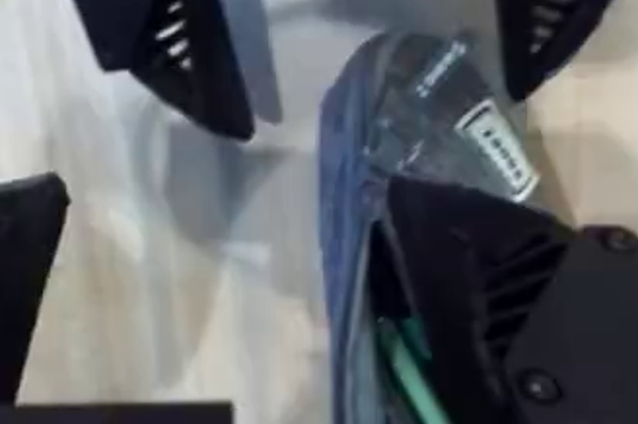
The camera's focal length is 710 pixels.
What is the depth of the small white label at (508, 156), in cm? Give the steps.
True size: about 3.8 cm
Edges: (470, 110), (533, 187)
Apparent size = sqrt((533 - 470)^2 + (187 - 110)^2) = 99 px
Depth = focal length * true size / apparent size = 710 * 3.8 / 99 = 27.3 cm
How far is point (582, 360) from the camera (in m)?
0.149
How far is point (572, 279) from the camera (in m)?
0.169
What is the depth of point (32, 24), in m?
0.358
